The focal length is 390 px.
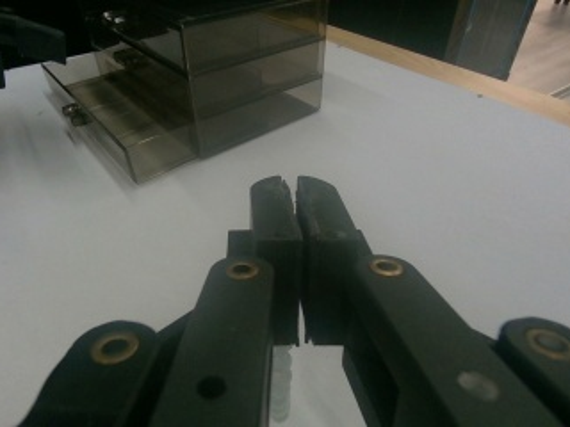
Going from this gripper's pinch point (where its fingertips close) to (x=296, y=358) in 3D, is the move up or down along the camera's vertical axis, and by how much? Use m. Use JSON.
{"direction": "down", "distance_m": 0.062}

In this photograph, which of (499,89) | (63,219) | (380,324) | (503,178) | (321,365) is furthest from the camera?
(499,89)

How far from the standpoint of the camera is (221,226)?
0.250m

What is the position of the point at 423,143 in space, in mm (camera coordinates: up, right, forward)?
(58, 114, 327)

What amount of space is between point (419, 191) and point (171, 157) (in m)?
0.184

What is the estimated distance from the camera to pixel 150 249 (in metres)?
0.234

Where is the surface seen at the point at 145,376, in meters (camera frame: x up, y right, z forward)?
(-0.023, -0.019, 0.052)

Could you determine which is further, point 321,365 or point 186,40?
point 186,40

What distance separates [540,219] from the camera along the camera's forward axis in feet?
0.849

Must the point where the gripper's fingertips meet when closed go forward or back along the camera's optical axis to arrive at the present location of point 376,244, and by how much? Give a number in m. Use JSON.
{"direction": "forward", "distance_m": 0.126}

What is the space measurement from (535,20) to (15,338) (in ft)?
11.718

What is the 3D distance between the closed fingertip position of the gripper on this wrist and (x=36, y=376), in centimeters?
14.9

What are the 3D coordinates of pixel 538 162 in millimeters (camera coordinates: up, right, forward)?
(39, 194, 307)

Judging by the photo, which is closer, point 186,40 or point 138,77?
point 186,40

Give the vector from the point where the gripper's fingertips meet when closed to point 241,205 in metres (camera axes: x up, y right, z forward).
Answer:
(0.012, -0.032, 0.154)

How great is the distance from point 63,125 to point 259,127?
0.191 m

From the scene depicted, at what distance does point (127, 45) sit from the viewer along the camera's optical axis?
1.080ft

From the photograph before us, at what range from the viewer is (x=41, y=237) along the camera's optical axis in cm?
24.0

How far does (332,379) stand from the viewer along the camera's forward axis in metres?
0.175

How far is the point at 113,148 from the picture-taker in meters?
0.288

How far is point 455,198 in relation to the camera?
0.274 metres

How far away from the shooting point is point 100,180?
28.8 centimetres

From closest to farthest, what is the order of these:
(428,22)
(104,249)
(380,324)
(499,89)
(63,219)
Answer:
(380,324), (104,249), (63,219), (499,89), (428,22)

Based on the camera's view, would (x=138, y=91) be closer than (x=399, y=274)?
No

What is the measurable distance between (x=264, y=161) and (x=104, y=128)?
0.125 meters

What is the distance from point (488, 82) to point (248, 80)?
0.977ft
